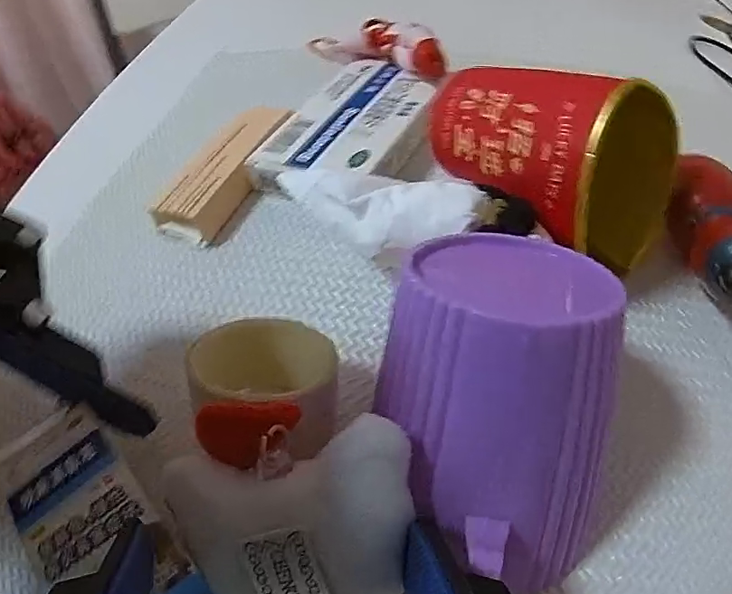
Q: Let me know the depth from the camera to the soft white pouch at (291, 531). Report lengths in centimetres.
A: 10.3 cm
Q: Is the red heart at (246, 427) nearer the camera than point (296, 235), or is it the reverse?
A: the red heart at (246, 427)
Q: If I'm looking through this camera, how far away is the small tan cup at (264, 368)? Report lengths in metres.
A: 0.153 m
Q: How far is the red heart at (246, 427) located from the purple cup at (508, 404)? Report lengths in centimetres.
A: 5.6 cm
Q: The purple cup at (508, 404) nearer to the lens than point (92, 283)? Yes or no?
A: yes
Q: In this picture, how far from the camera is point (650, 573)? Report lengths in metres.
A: 0.124 m
